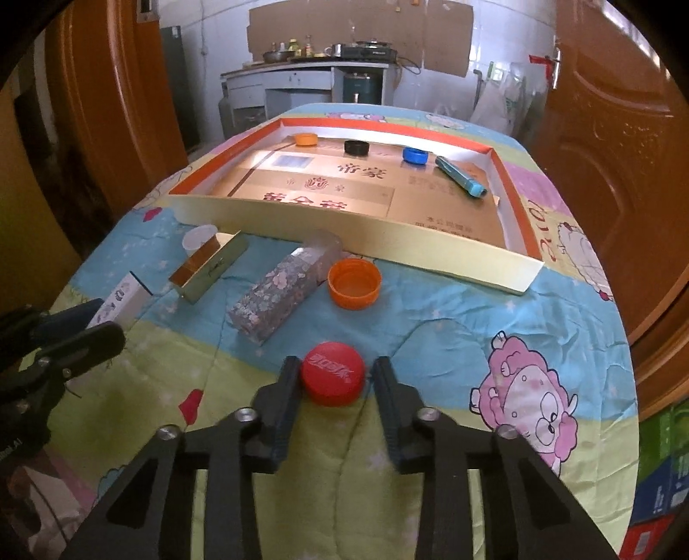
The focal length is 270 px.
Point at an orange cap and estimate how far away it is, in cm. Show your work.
Position in the image: (355, 281)
Endpoints: (328, 284), (380, 284)
Span in pixels = 380 − 328 = 52 px
True span ≈ 3.0 cm
Depth = focal length × true span / span in pixels = 270 × 3.0 / 52 = 15.6 cm
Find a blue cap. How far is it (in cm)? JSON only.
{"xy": [414, 156], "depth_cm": 25.9}
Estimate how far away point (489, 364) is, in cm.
12.6
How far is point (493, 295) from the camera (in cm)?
15.1
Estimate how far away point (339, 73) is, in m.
1.241
